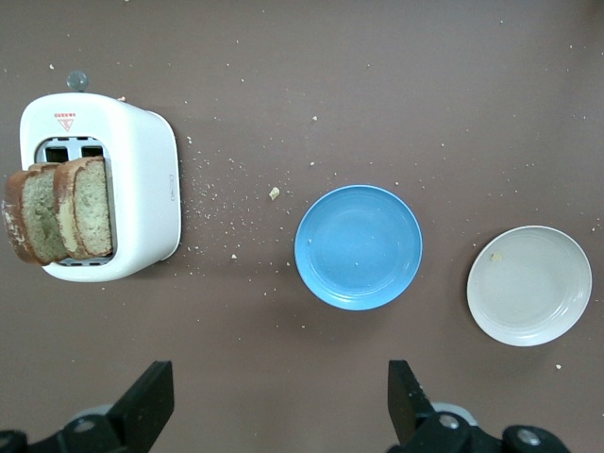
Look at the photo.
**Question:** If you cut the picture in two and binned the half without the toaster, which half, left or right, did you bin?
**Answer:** right

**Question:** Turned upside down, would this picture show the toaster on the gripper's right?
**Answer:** yes

